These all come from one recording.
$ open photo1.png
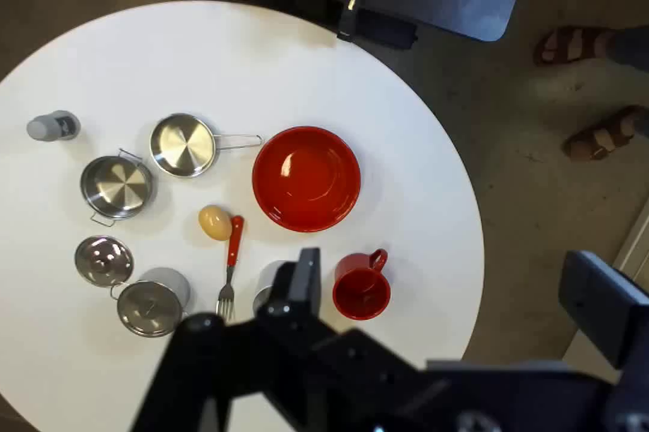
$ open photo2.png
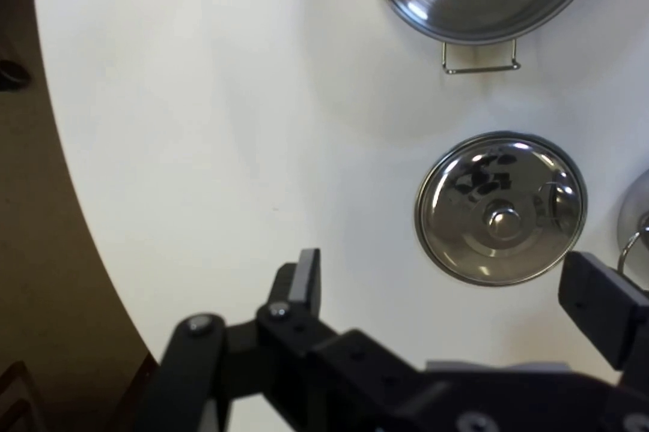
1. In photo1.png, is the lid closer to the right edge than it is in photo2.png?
No.
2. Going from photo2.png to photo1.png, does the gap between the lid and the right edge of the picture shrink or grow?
Grow.
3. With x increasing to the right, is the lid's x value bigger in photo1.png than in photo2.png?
No.
